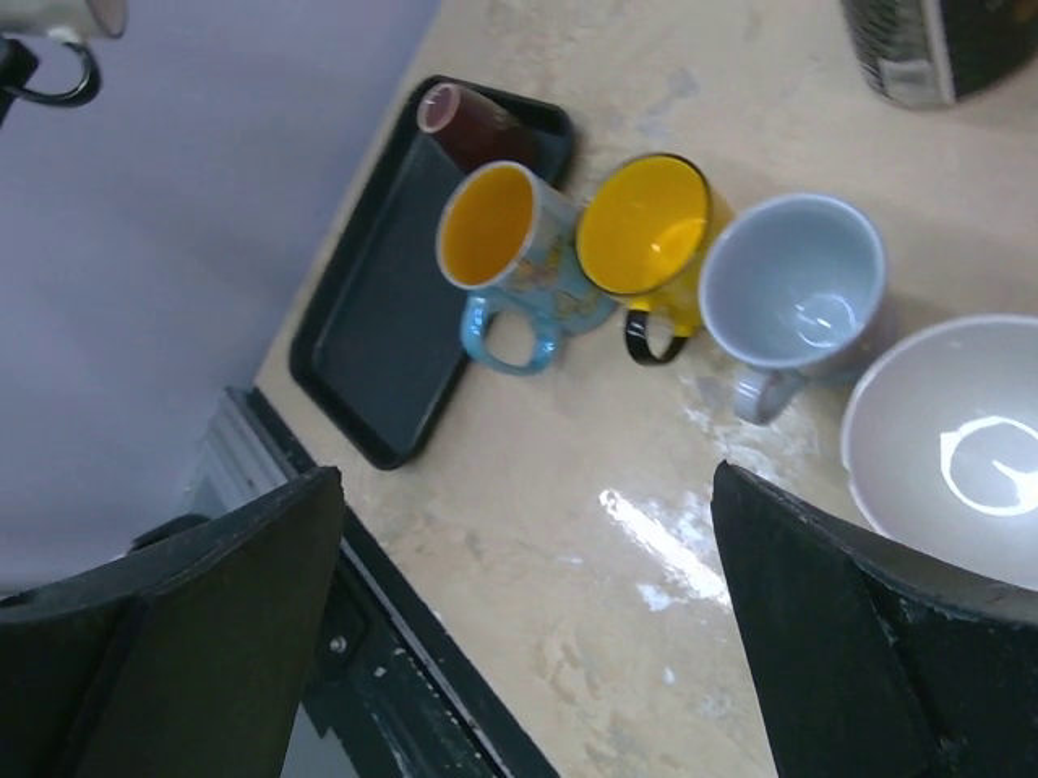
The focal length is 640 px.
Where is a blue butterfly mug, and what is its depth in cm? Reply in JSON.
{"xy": [484, 252], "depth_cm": 44.2}
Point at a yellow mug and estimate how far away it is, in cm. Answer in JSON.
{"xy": [651, 222], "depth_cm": 42.5}
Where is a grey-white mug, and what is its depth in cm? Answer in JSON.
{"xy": [795, 300], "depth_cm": 36.1}
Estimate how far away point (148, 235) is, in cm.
64.2
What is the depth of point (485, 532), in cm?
50.5
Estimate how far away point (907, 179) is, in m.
0.365
